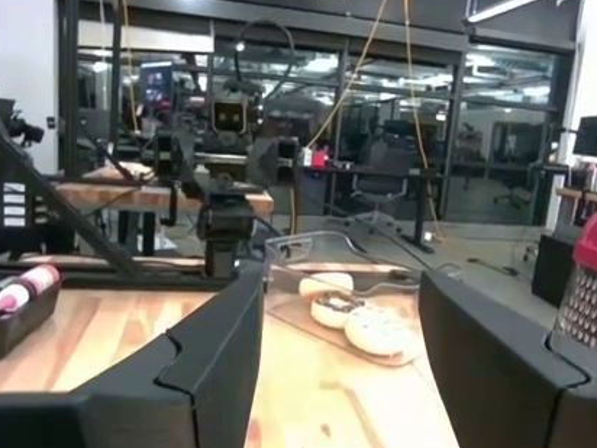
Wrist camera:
[INFO] measured depth of the point at (596, 164): 3.50 m.
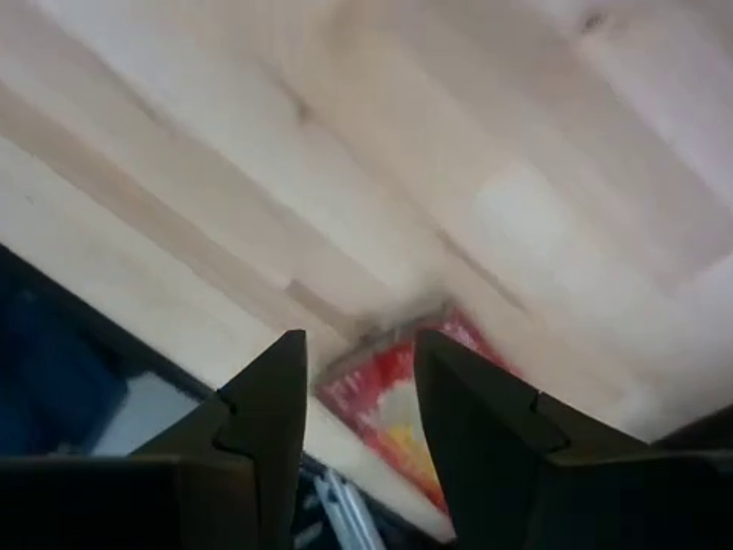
[INFO] measured depth of the point at (475, 81): 0.22 m.
